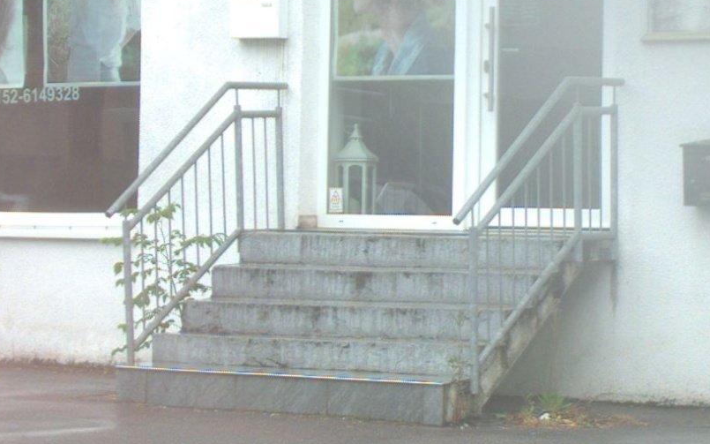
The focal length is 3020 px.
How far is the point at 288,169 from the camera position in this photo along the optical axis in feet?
59.7

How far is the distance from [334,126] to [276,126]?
1.23 feet

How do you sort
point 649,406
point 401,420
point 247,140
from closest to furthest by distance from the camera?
point 401,420 < point 649,406 < point 247,140

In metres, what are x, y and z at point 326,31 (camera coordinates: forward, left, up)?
(18.09, 0.17, 1.13)

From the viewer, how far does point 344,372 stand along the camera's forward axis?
1624 cm

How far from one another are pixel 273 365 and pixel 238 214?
207 cm

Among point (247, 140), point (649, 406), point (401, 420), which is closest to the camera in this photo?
point (401, 420)

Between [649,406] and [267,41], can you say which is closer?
[649,406]

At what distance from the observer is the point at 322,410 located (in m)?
15.9

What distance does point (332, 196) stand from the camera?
715 inches

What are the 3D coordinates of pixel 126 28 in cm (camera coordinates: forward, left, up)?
(1918, 145, 122)

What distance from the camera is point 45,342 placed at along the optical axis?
1925 cm

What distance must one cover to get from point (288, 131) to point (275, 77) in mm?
336

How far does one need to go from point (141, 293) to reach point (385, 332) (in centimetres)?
287

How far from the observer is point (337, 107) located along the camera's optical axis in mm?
18147

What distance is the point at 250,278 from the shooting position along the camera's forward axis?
56.6 ft

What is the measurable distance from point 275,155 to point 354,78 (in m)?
0.67

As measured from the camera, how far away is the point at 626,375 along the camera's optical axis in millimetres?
16880

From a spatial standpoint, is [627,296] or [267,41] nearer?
[627,296]

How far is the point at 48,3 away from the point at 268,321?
371cm

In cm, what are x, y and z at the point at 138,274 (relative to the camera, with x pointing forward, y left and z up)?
(1889, 135, -32)

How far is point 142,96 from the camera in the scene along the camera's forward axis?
18725 millimetres
